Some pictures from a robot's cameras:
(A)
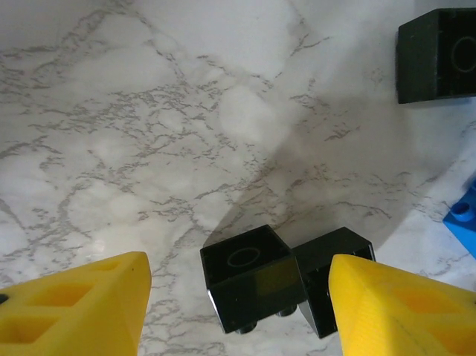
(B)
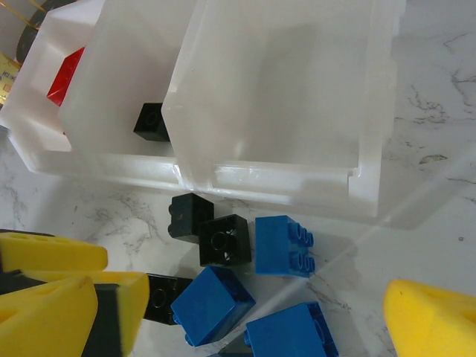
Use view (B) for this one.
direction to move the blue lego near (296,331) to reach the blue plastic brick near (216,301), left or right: left
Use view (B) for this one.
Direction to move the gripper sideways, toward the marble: right.
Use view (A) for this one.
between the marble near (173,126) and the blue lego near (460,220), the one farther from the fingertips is the blue lego.
